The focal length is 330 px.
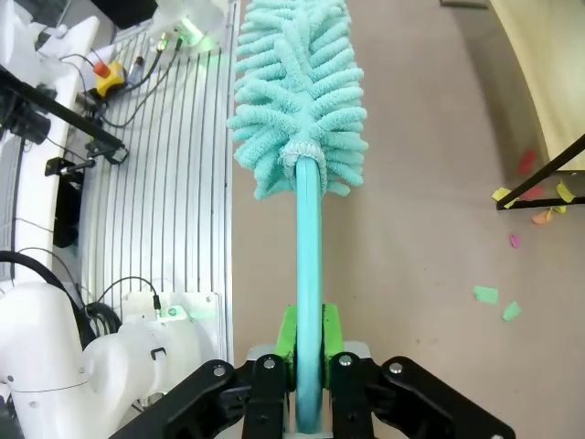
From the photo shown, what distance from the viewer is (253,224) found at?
485mm

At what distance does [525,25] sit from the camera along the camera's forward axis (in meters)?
0.28

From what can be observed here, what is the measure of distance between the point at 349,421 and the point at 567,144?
13.84 inches

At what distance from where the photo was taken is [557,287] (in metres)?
0.36

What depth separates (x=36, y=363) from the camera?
0.27m

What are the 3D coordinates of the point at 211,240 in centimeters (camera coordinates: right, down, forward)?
(-15.8, 2.7, 64.7)

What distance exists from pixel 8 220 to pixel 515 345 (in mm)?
1164

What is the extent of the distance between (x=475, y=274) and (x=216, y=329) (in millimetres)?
465

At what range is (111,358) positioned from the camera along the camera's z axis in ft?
1.27

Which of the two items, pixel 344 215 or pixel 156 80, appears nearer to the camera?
pixel 344 215

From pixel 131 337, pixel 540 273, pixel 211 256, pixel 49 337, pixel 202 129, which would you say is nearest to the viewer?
pixel 49 337

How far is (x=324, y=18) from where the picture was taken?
0.494 feet

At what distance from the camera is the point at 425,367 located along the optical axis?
15.61 inches

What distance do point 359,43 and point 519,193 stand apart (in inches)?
14.08

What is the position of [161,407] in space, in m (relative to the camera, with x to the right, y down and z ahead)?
(-0.038, 0.053, 0.082)

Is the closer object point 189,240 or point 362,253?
point 362,253

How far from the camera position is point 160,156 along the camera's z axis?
0.71m

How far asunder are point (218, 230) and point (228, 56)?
0.43m

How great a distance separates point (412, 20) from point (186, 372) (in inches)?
29.49

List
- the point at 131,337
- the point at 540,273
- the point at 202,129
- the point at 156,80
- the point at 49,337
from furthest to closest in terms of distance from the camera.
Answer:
the point at 156,80 > the point at 202,129 > the point at 131,337 > the point at 540,273 > the point at 49,337

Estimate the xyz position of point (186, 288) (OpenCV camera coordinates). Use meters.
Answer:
(-0.213, 0.126, 0.641)

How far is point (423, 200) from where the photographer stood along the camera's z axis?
43.5 cm

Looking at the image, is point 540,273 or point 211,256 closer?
point 540,273
